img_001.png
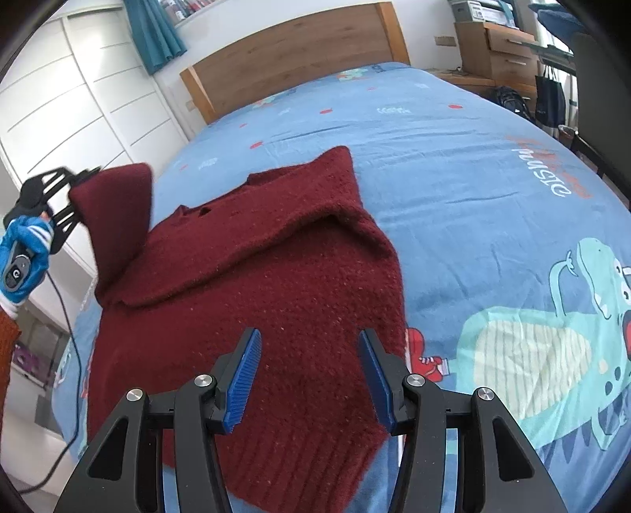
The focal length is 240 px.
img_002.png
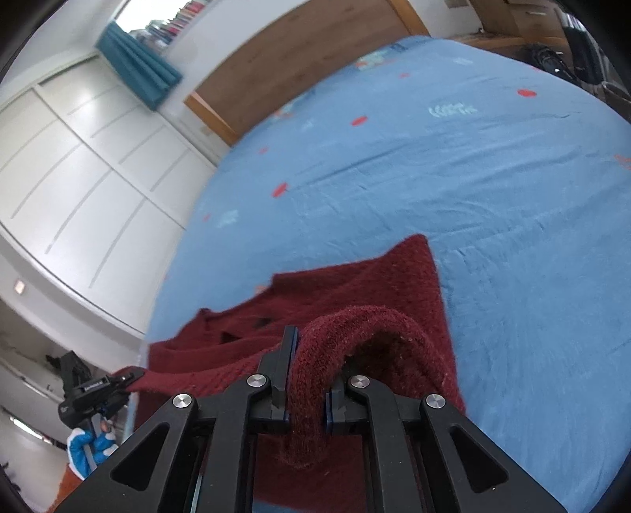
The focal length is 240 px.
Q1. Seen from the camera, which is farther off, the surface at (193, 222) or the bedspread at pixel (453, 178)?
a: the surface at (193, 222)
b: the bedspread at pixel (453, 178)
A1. a

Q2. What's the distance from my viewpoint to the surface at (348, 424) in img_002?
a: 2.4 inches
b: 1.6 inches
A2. a

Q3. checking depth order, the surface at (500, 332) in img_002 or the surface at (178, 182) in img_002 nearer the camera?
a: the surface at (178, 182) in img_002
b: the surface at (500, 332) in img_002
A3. b

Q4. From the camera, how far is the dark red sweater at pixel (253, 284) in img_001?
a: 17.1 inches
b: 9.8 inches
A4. b

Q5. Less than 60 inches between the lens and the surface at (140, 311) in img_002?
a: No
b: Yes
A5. b

